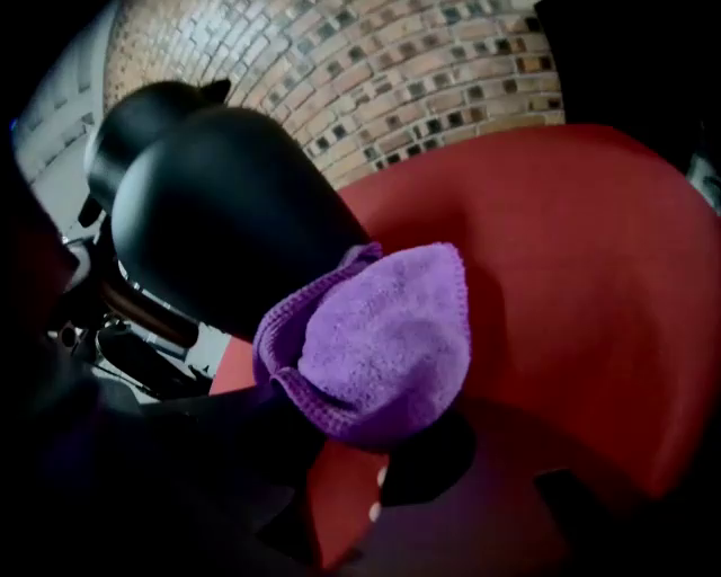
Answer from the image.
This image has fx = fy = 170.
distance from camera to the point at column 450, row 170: 20.2 cm
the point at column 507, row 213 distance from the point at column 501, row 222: 1.4 cm
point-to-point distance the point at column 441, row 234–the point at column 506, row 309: 9.0 cm
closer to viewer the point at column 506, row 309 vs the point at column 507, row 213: The point at column 506, row 309
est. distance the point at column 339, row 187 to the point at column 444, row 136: 43.9 cm
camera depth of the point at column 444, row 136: 39.6 cm
